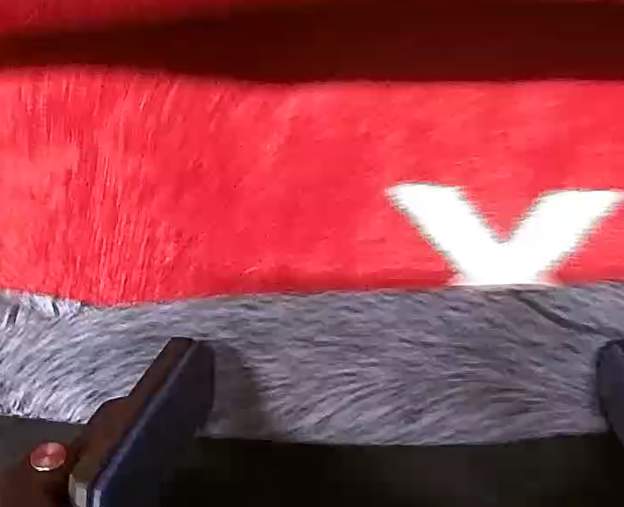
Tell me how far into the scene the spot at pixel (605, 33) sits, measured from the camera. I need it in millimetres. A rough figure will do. ~148 millimetres.
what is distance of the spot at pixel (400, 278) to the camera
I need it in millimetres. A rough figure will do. ~153 millimetres.
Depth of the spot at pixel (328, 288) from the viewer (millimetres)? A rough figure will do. ~158 millimetres.
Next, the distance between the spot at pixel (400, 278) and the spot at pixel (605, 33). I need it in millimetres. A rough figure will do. ~105 millimetres.
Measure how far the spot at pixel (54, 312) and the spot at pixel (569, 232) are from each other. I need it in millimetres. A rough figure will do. ~145 millimetres.
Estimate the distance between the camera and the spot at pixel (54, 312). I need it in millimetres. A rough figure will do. ~137 millimetres.
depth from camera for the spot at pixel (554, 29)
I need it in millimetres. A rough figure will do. ~153 millimetres.
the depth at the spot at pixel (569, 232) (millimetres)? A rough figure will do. ~140 millimetres.
